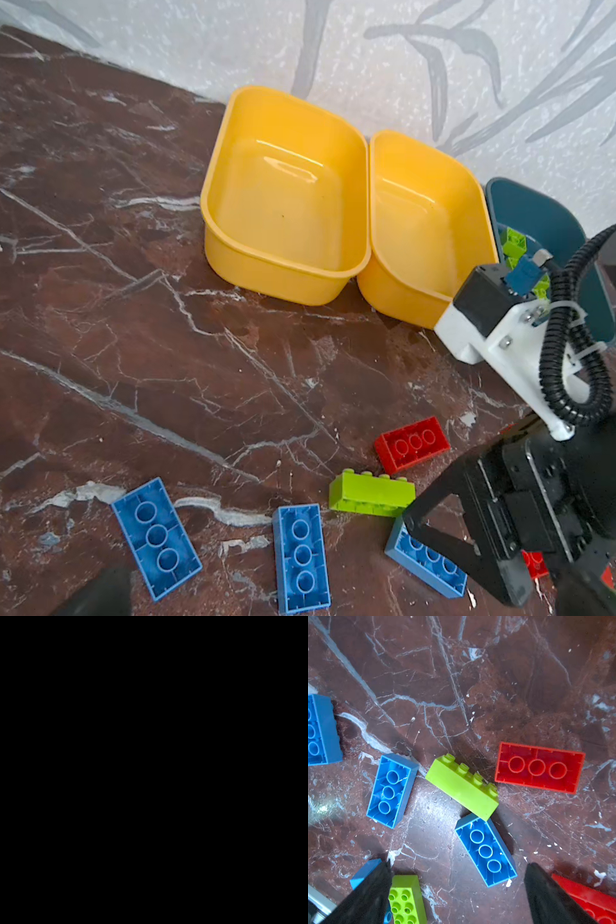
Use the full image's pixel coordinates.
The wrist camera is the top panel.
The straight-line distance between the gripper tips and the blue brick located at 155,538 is 237 mm.
